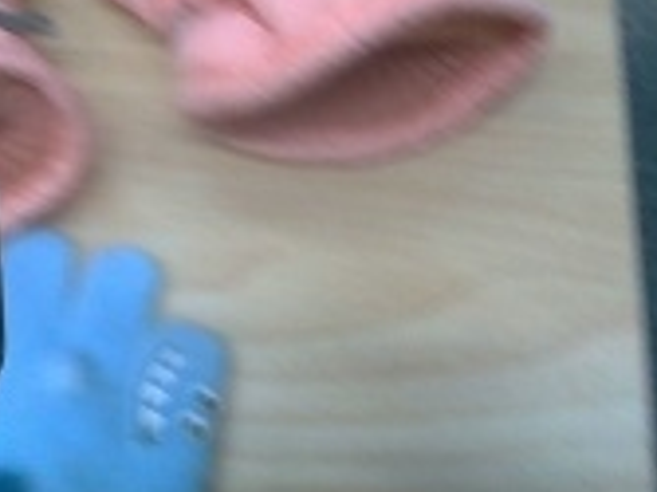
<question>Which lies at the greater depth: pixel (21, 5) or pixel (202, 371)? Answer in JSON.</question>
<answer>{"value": "pixel (21, 5)"}</answer>
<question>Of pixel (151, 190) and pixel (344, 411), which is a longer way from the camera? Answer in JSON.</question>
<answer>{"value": "pixel (151, 190)"}</answer>
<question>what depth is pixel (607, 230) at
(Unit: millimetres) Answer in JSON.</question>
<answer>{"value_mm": 228}</answer>
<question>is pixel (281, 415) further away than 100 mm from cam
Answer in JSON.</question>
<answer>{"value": true}</answer>
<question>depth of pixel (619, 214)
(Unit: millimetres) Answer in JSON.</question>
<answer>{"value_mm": 231}</answer>
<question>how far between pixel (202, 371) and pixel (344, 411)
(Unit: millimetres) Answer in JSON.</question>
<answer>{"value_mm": 34}</answer>
